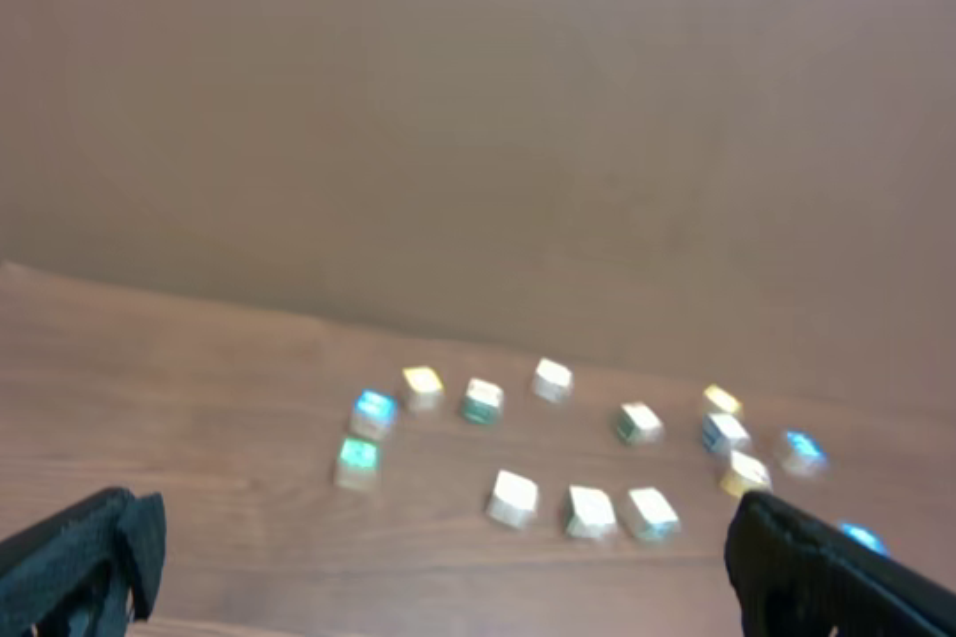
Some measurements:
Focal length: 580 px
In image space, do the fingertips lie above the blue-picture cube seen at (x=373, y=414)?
No.
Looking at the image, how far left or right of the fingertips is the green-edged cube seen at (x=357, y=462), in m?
For the green-edged cube seen at (x=357, y=462): 0.053 meters left.
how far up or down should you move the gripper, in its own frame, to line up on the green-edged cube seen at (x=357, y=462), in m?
The up/down move of the end effector in its own frame that lines it up with the green-edged cube seen at (x=357, y=462) is 0.252 meters down.
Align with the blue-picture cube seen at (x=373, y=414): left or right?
Left, no doubt.
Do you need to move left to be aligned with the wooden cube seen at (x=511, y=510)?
No.
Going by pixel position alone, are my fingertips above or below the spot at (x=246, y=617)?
The fingertips appear above the spot at (x=246, y=617) in the picture.
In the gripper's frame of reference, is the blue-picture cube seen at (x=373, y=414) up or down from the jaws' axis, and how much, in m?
The up/down offset of the blue-picture cube seen at (x=373, y=414) from the tool axis, in the end effector's frame, is 0.245 meters down.
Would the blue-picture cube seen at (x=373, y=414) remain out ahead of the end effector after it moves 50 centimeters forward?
No.
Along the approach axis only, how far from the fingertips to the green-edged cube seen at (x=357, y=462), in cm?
Roughly 31.5 centimeters.
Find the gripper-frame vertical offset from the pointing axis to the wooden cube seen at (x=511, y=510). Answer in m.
The TCP, moving up or down in the gripper's own frame to center on the wooden cube seen at (x=511, y=510), needs to go 0.289 meters down.
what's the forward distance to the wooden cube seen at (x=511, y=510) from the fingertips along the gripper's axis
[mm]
Looks like 298 millimeters.
